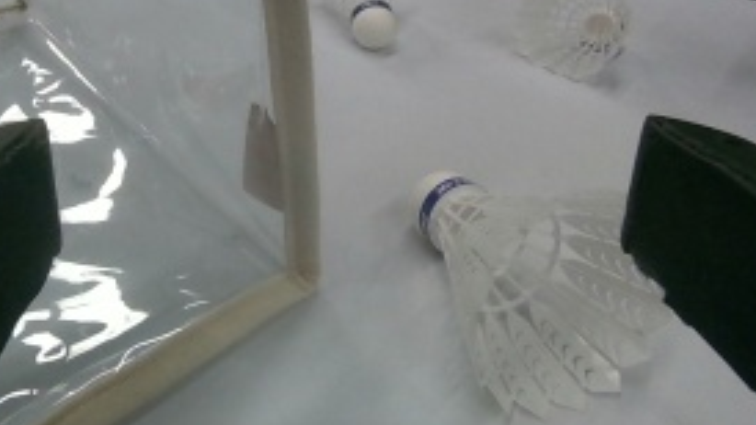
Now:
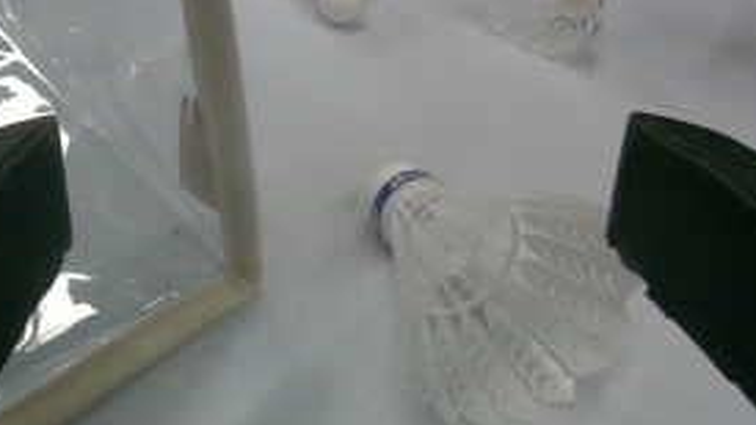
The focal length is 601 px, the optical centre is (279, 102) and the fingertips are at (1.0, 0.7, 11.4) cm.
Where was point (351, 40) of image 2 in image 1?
[384, 62]
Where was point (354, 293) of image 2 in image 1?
[406, 292]
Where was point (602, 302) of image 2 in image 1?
[643, 297]
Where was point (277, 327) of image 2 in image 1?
[335, 322]
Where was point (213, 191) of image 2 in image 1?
[279, 192]
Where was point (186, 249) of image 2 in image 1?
[244, 252]
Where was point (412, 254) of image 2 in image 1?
[464, 250]
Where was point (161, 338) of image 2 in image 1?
[231, 328]
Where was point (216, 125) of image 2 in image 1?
[288, 127]
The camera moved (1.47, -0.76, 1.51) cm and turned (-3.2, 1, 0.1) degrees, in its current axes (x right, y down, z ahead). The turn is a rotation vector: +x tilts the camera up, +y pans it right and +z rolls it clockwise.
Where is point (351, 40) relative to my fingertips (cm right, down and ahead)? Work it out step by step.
Same point in image 1: (384, 62)
Lens distortion: small
Corrected for the turn = (384, 62) rotated by (3.2, -1, -0.1) degrees = (374, 28)
Disparity in x = 374 − 351 = 23 px
Pixels from centre = 374 − 279 = 95 px
Depth = (focal length × move right − pixels from centre × move ahead) ÷ disparity = (601 × 1.47 − 95 × 1.51) ÷ 23 = (883.47 − 143.45) ÷ 23 = 740.02 ÷ 23 = 32.2 cm
Right of the camera = (x − centre x) × depth ÷ focal length = (351 − 279) × 32.2 ÷ 601 = 3.9 cm
Down from the camera = (y − centre y) × depth ÷ focal length = (40 − 102) × 32.2 ÷ 601 = -3.3 cm
From the fingertips = (right, down, depth) − fingertips = (3.9, -3.3, 32.2) − (1.0, 0.7, 11.4) = (2.9, -4.0, 20.8) cm
Would closing now pinch that exact spot? no
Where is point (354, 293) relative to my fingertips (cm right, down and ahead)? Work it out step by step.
Same point in image 1: (406, 292)
Lens distortion: small
Corrected for the turn = (406, 292) rotated by (3.2, -1, -0.1) degrees = (393, 255)
Disparity in x = 393 − 354 = 39 px
Pixels from centre = 393 − 279 = 114 px
Depth = (focal length × move right − pixels from centre × move ahead) ÷ disparity = (601 × 1.47 − 114 × 1.51) ÷ 39 = (883.47 − 172.14) ÷ 39 = 711.33 ÷ 39 = 18.2 cm
Right of the camera = (x − centre x) × depth ÷ focal length = (354 − 279) × 18.2 ÷ 601 = 2.3 cm
Down from the camera = (y − centre y) × depth ÷ focal length = (293 − 102) × 18.2 ÷ 601 = 5.8 cm
From the fingertips = (right, down, depth) − fingertips = (2.3, 5.8, 18.2) − (1.0, 0.7, 11.4) = (1.3, 5.1, 6.8) cm
Would closing now pinch that exact spot? no
